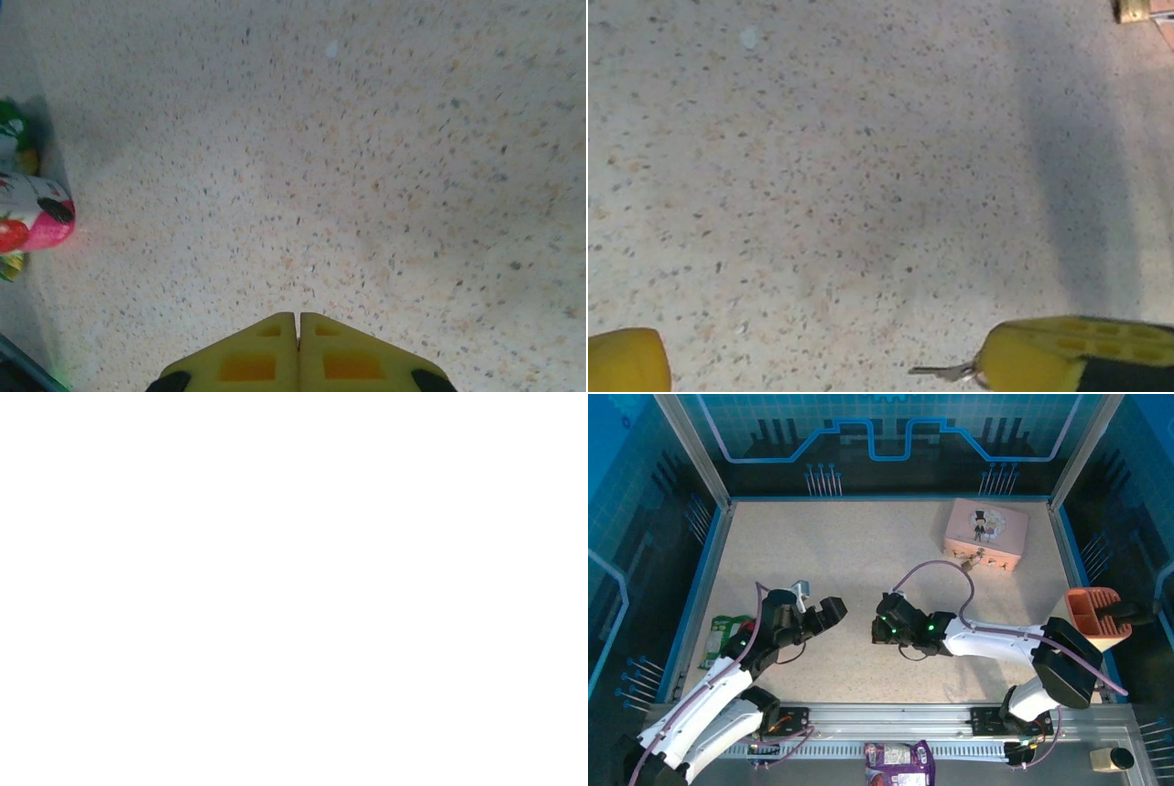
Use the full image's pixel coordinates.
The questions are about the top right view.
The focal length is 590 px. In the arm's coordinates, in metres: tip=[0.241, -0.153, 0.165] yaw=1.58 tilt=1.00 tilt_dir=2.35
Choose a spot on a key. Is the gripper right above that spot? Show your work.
Key: at (945, 373)
Going straight down, the gripper lands at: (601, 294)
Offset right in the picture ≈ 0.168 m
Offset up in the picture ≈ -0.050 m
Picture right, in the arm's axes = (cos(yaw), sin(yaw)) = (cos(1.58), sin(1.58)) = (-0.009, 1.000)
Picture up, in the arm's axes = (-sin(yaw), cos(yaw)) = (-1.000, -0.009)
Move = offset right × picture right + offset up × picture up = 0.168 × (-0.009, 1.000) + (-0.050) × (-1.000, -0.009) = (0.048, 0.168) m
Target = tip + move = (0.241, -0.153) + (0.048, 0.168) = (0.289, 0.015) m
Length of the move = √(0.048² + 0.168²) = 0.175 m
Lined up (within 0.02 m)? 0.175 ≥ 0.02, so no
